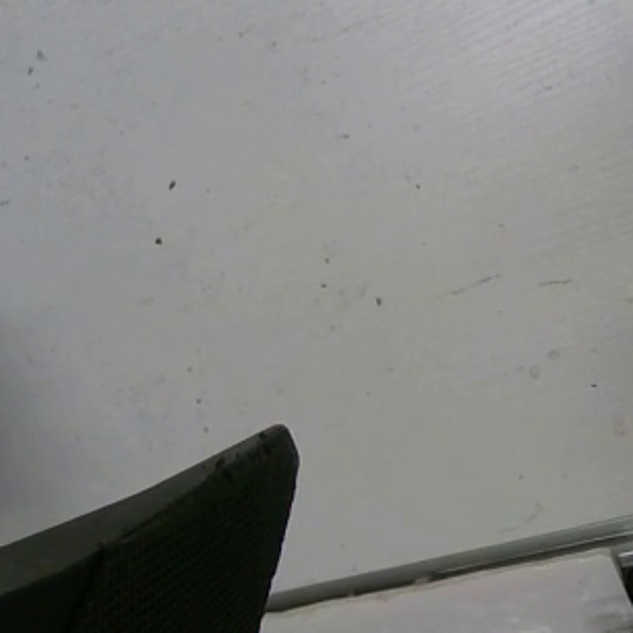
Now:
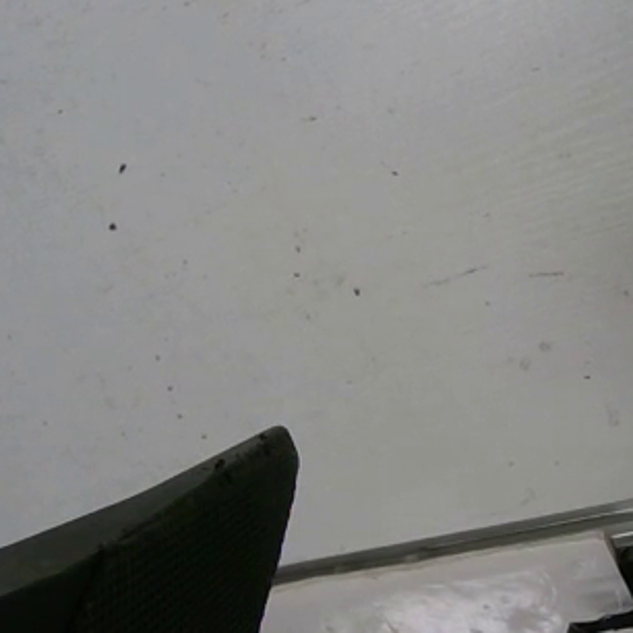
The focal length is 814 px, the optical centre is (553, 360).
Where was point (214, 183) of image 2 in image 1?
[253, 197]
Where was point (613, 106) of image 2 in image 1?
[617, 121]
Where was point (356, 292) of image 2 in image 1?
[378, 302]
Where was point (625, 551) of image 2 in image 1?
[632, 569]
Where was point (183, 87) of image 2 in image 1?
[231, 109]
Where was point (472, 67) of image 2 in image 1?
[490, 87]
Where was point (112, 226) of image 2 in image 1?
[158, 240]
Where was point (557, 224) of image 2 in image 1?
[566, 233]
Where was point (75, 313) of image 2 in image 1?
[117, 325]
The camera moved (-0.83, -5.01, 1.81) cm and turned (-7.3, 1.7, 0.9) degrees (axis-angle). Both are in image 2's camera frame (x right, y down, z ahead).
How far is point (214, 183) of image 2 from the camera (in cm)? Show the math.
In image 1: (253, 197)
Lens distortion: small
Without the rotation = (253, 197) rotated by (7.3, -1.7, -0.9) degrees = (211, 88)
Parallax in y = 88 − 183 = -95 px
Pixels from centre = 88 − 360 = -272 px
Depth = (focal length × move down − pixels from centre × move ahead) / parallax = (814 × (-5.01) − (-272) × 1.81) / (-95) = (-4078.14 − (-492.32)) / (-95) = -3585.82 / (-95) = 37.7 cm
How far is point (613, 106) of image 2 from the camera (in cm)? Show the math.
In image 1: (617, 121)
Lens distortion: small
Without the rotation = (617, 121) rotated by (7.3, -1.7, -0.9) degrees = (590, 3)
Parallax in y = 3 − 106 = -103 px
Pixels from centre = 3 − 360 = -357 px
Depth = (focal length × move down − pixels from centre × move ahead) / parallax = (814 × (-5.01) − (-357) × 1.81) / (-103) = (-4078.14 − (-646.17)) / (-103) = -3431.97 / (-103) = 33.3 cm
